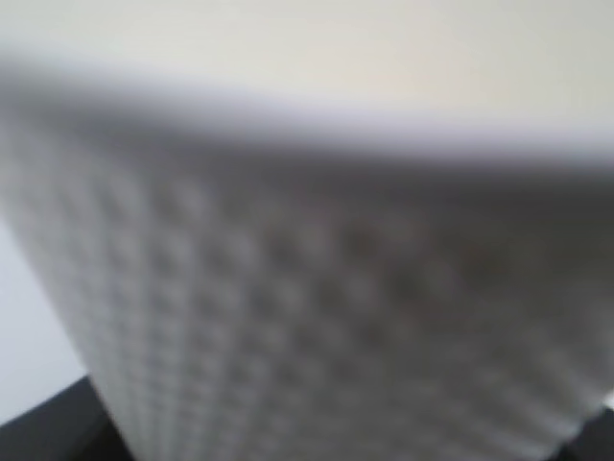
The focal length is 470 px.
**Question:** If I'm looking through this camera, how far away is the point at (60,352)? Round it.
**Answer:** 20 centimeters

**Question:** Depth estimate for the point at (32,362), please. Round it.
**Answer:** 19 centimeters

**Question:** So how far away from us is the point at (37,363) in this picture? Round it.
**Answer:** 19 centimeters

